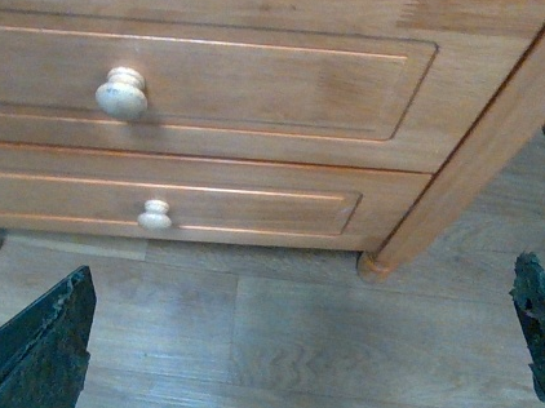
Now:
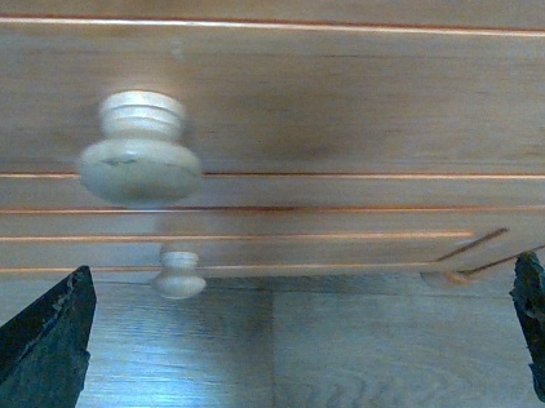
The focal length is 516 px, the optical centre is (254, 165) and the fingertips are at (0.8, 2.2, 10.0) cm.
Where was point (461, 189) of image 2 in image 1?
[303, 146]
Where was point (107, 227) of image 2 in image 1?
[110, 170]
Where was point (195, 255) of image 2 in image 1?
[167, 203]
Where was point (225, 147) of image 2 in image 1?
[164, 103]
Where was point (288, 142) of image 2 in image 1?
[194, 102]
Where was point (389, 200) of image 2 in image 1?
[267, 154]
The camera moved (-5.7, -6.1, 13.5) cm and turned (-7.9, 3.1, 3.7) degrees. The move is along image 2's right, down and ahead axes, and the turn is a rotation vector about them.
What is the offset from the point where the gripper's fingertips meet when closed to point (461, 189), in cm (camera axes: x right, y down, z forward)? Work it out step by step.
Same point in image 1: (303, 146)
Lens distortion: small
With the camera's turn undone = (303, 146) rotated by (7.9, -3.1, -3.7) degrees = (272, 72)
Shift in x = 272 − 461 = -189 px
Pixels from centre = 272 − 254 = 18 px
Depth = (focal length × move right − pixels from centre × move ahead) ÷ shift = (516 × (-5.7) − 18 × 13.5) ÷ (-189) = (-2941.2 − 243) ÷ (-189) = -3184.2 ÷ (-189) = 16.8 cm
Right of the camera = (x − centre x) × depth ÷ focal length = (461 − 254) × 16.8 ÷ 516 = 6.7 cm
Down from the camera = (y − centre y) × depth ÷ focal length = (189 − 165) × 16.8 ÷ 516 = 0.8 cm
From the fingertips = (right, down, depth) − fingertips = (6.7, 0.8, 16.8) − (0.8, 2.2, 10.0) = (5.9, -1.4, 6.8) cm
Between the fingers? no
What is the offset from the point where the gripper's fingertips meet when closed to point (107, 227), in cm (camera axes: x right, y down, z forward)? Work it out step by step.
Same point in image 1: (110, 170)
Lens distortion: small
With the camera's turn undone = (110, 170) rotated by (7.9, -3.1, -3.7) degrees = (77, 108)
Shift in y = 108 − 227 = -119 px
Pixels from centre = 108 − 165 = -57 px
Depth = (focal length × move down − pixels from centre × move ahead) ÷ shift = (516 × (-6.1) − (-57) × 13.5) ÷ (-119) = (-3147.6 − (-769.5)) ÷ (-119) = -2378.1 ÷ (-119) = 20.0 cm
Right of the camera = (x − centre x) × depth ÷ focal length = (107 − 254) × 20.0 ÷ 516 = -5.7 cm
Down from the camera = (y − centre y) × depth ÷ focal length = (227 − 165) × 20.0 ÷ 516 = 2.4 cm
From the fingertips = (right, down, depth) − fingertips = (-5.7, 2.4, 20.0) − (0.8, 2.2, 10.0) = (-6.5, 0.2, 10.0) cm
Between the fingers? no
